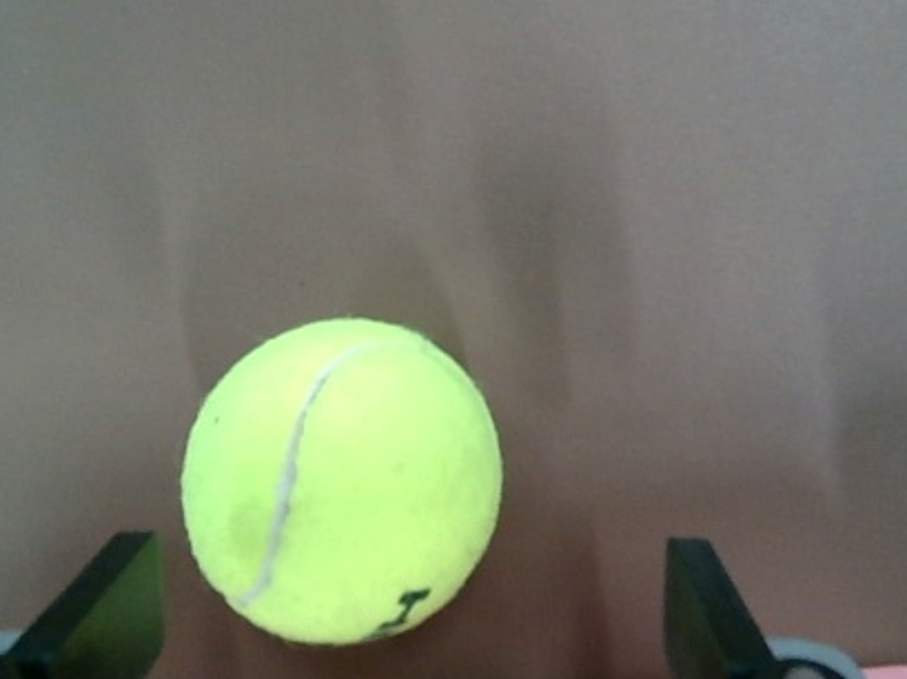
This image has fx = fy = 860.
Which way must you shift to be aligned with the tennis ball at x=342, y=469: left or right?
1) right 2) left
2)
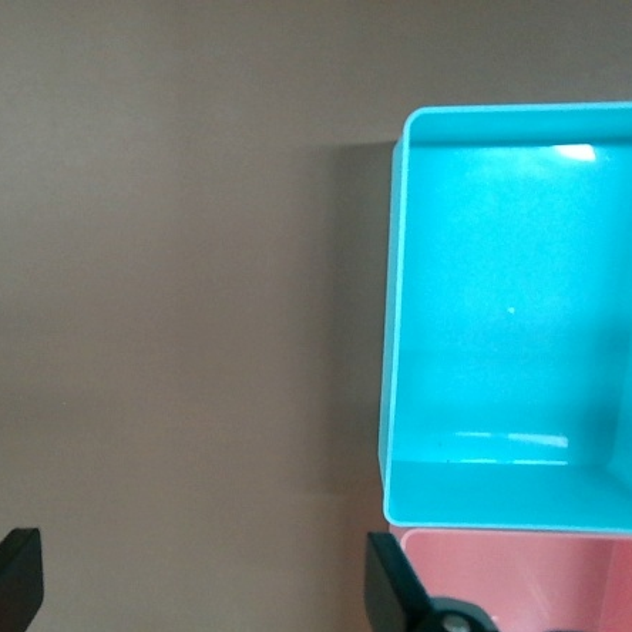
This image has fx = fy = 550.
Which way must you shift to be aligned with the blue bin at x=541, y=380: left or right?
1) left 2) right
2)
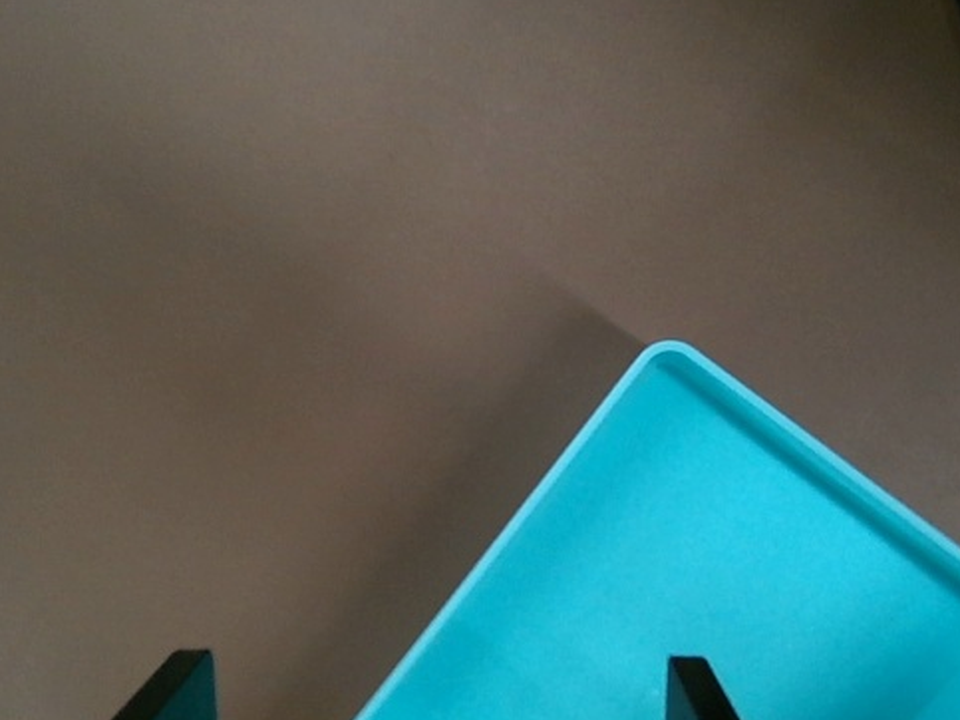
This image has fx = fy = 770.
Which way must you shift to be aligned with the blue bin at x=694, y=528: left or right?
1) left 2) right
2)
